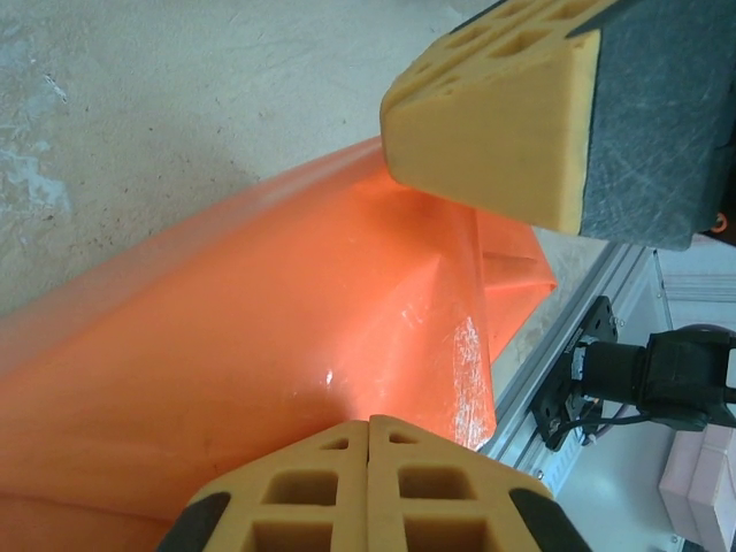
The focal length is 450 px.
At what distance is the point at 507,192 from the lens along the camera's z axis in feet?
0.278

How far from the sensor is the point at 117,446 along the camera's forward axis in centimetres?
7.0

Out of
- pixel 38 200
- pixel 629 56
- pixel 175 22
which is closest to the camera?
pixel 629 56

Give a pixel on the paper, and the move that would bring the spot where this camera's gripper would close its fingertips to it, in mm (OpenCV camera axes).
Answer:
[254,334], offset (-21, -23, -12)

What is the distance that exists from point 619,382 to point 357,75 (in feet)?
1.259

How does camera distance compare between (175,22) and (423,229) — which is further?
(175,22)

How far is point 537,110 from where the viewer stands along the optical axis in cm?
7.6

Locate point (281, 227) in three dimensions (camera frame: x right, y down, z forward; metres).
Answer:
(-0.017, -0.009, 0.091)

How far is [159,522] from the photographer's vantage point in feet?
0.246

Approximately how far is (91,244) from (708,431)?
0.912 m

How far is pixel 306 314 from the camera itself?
8.7 centimetres

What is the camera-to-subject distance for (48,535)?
0.072m

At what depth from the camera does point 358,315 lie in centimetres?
9.2

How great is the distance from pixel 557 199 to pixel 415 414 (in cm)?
5.5

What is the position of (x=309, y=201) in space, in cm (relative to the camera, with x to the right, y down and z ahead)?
(-1.1, -1.5, 9.6)

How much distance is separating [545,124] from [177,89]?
0.201 meters

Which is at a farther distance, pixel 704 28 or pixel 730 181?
pixel 730 181

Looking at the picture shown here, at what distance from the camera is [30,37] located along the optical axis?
182 millimetres
